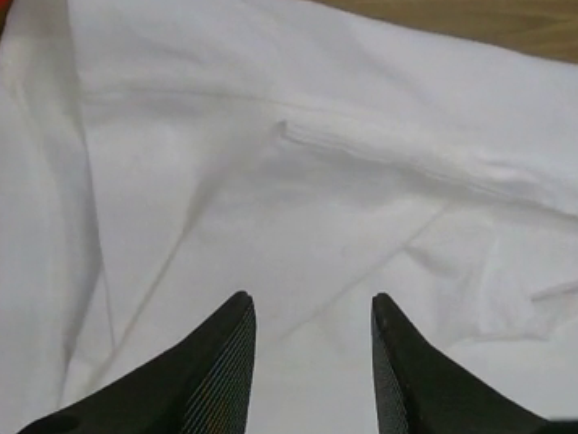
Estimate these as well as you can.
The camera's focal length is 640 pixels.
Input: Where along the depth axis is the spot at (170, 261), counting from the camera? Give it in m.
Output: about 0.313 meters
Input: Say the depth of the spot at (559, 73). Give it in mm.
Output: about 373 millimeters
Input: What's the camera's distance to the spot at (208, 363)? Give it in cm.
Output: about 9.9 centimeters
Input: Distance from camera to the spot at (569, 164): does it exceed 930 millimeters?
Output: no
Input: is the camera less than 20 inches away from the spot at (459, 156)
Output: yes
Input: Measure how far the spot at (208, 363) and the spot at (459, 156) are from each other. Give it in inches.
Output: about 11.2 inches
